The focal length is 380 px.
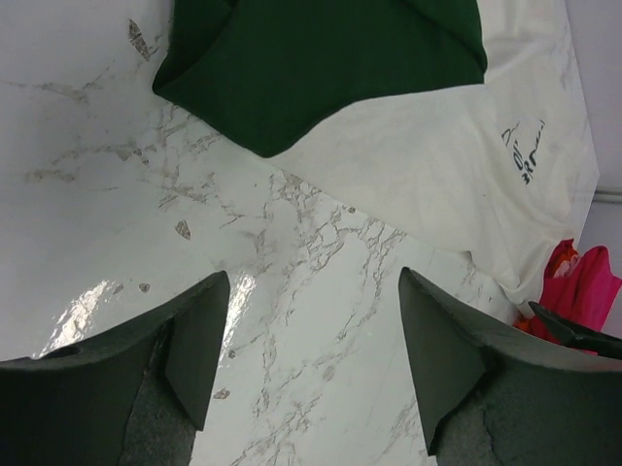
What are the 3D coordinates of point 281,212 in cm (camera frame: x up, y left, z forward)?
(1.4, 2.1, 23.3)

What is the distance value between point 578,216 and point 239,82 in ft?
2.52

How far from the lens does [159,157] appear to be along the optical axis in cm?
17.9

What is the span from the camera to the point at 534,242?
55.8 cm

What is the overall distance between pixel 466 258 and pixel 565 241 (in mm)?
328

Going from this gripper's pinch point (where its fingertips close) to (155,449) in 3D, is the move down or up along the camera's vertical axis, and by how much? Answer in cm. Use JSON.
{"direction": "down", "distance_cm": 3.0}

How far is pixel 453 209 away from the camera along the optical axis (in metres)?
0.37

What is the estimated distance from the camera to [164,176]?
0.596ft

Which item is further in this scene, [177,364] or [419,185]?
[419,185]

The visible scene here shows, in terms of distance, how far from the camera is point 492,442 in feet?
0.23

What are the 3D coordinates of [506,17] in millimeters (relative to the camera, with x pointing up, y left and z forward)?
(217, -190, 374)

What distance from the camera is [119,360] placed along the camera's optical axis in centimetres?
7.0

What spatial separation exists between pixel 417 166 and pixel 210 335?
9.37 inches

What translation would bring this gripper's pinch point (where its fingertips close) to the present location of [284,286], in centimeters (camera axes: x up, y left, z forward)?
(-1.5, 1.9, 9.7)

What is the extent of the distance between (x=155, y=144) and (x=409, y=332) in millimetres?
139

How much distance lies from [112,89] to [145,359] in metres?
0.13

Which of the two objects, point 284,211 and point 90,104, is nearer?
point 90,104

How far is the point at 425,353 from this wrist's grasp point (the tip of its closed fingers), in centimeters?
5.2

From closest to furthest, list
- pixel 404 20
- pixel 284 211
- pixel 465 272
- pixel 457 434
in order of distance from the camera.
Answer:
pixel 457 434 → pixel 284 211 → pixel 404 20 → pixel 465 272

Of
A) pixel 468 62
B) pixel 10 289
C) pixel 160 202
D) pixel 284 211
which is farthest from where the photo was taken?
pixel 468 62

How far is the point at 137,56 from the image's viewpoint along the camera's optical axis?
16.5cm

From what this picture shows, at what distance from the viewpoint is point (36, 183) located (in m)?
0.15

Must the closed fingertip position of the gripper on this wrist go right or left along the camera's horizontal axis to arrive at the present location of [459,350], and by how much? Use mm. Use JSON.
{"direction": "right", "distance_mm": 35}

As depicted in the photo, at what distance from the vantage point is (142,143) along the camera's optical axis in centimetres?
17.2

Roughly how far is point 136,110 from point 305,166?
0.10 m

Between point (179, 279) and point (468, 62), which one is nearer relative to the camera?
point (179, 279)

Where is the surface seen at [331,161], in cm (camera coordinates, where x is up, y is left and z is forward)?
(4.8, -1.0, 24.8)
